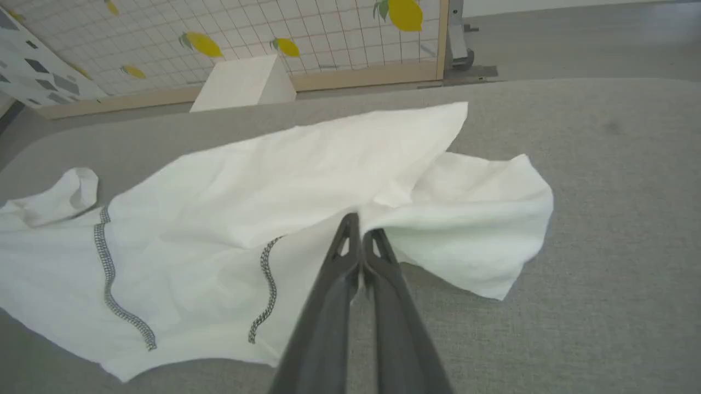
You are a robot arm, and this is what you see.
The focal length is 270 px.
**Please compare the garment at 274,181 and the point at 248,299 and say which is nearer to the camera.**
the point at 248,299

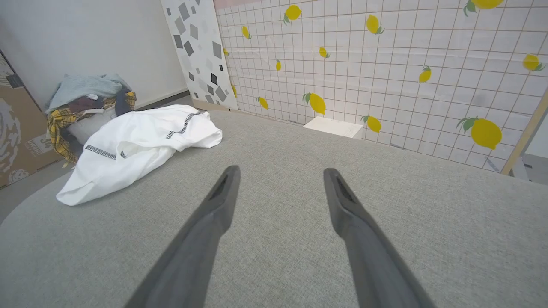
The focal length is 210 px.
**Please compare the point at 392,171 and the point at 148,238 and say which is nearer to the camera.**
the point at 148,238

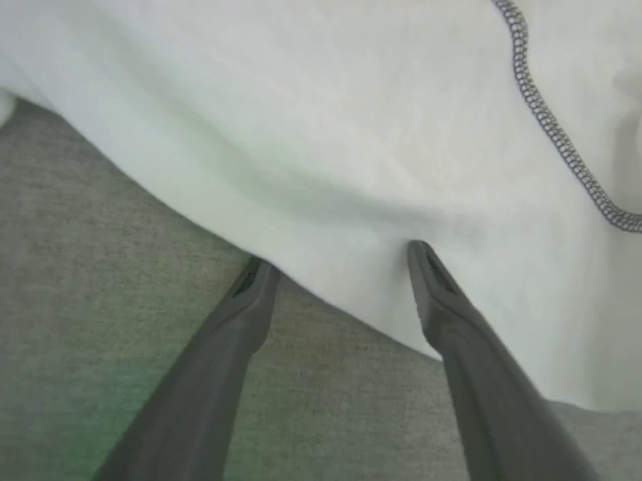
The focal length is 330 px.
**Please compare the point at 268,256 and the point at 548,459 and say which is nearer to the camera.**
the point at 548,459

